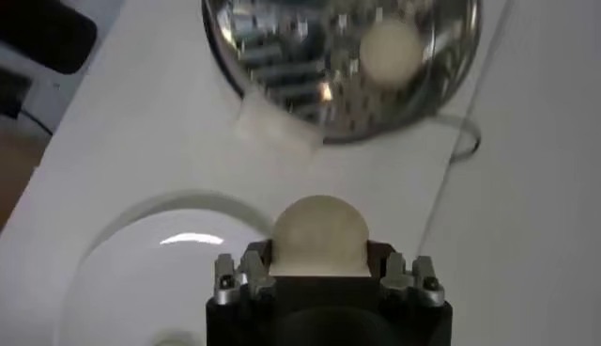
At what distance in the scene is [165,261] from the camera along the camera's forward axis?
0.426 m

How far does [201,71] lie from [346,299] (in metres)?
0.404

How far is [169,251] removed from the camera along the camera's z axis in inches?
16.76

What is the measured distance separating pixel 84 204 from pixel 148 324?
186 mm

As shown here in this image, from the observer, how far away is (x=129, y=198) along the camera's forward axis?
423 millimetres

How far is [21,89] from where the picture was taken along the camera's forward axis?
80.3 centimetres

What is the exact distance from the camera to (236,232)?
0.443 m

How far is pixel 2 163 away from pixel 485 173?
1245mm

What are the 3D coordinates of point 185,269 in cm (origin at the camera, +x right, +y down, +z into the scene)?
(-16.8, 13.4, 43.4)

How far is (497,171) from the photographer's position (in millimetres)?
564

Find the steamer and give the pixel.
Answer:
(344, 59)

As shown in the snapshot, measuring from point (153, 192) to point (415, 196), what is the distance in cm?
41.6

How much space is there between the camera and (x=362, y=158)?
1.661 feet

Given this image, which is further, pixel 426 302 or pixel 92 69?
pixel 92 69

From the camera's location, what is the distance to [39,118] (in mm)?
805

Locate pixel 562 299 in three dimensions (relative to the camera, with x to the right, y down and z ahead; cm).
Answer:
(51.4, 24.9, 60.7)

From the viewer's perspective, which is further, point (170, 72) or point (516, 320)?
point (516, 320)

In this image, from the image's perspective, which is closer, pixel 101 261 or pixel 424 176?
pixel 101 261
